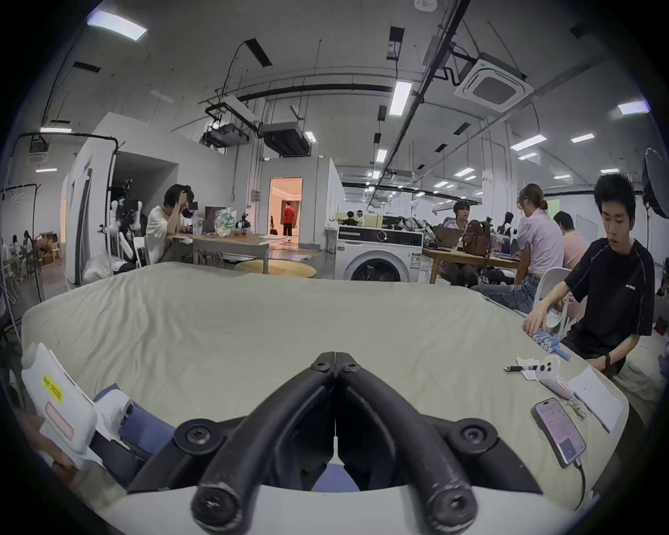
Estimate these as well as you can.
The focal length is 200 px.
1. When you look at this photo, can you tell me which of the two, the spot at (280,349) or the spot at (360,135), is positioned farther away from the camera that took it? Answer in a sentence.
Looking at the spot at (280,349) and the spot at (360,135), the one further back is the spot at (360,135).
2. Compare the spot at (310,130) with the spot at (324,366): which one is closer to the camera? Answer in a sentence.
For the spot at (310,130) versus the spot at (324,366), closer to the camera is the spot at (324,366).
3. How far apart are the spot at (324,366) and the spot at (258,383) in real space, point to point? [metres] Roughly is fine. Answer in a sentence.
The segment joining the spot at (324,366) and the spot at (258,383) has a length of 0.28 metres.
